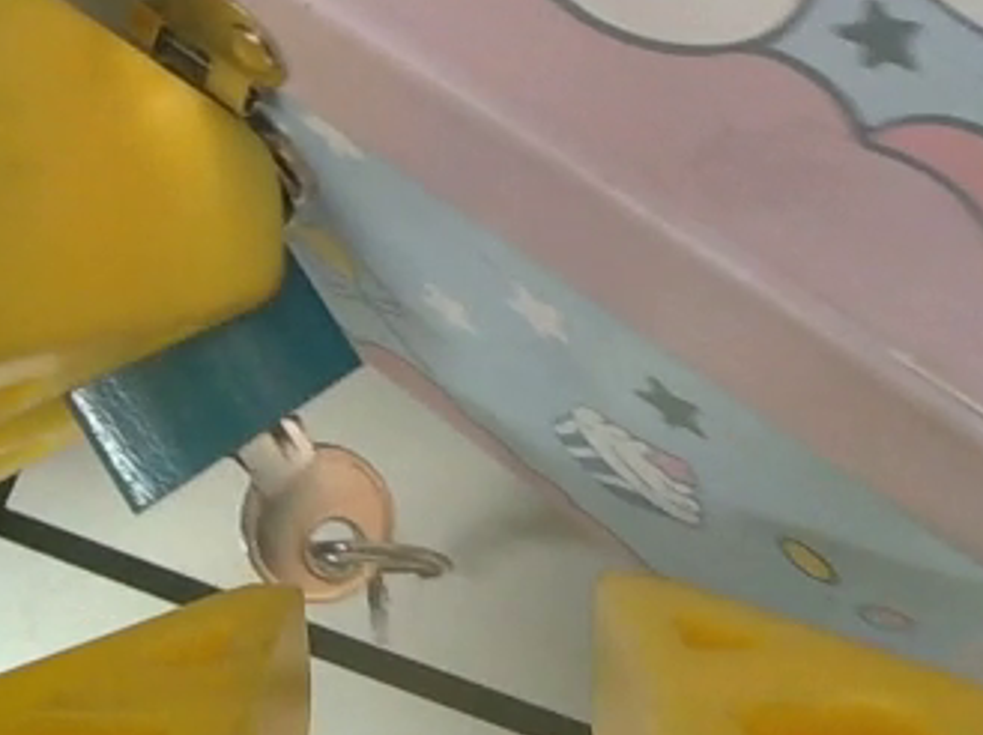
Quick one: lateral offset from the jaws to the teal padlock at 207,386?
Answer: 2.1 centimeters left.
how far till the fingertips are even with the teal padlock at 207,386
Answer: 1.8 centimeters.
